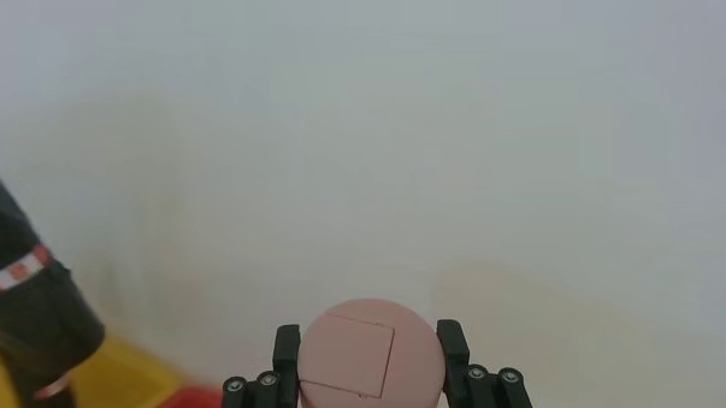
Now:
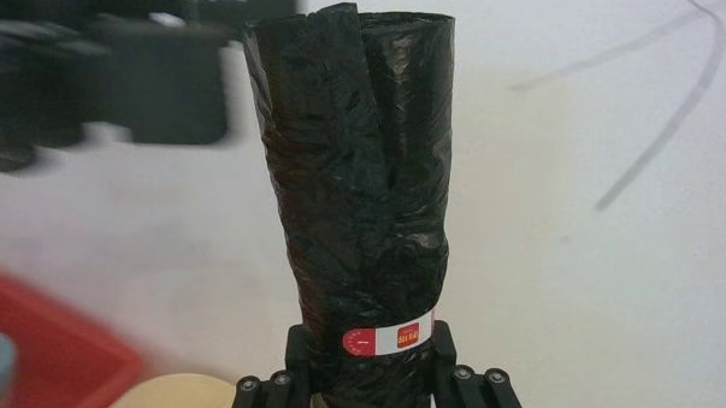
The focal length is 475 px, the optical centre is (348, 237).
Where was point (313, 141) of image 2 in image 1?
moved
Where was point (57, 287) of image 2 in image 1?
hidden
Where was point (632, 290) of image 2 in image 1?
out of view
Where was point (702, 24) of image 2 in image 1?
out of view
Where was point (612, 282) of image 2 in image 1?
out of view
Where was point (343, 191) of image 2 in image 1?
moved
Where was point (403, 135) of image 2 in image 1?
moved
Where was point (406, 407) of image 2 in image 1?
moved
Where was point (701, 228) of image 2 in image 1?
out of view
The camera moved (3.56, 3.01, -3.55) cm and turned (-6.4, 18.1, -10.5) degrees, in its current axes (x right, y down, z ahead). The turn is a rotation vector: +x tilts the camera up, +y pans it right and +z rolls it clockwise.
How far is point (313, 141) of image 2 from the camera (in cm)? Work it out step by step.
In image 1: it moved, so can't triangulate
Depth ≈ 10.9 cm
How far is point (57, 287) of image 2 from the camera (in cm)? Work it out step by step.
In image 1: hidden, so can't triangulate
Depth ≈ 39.2 cm
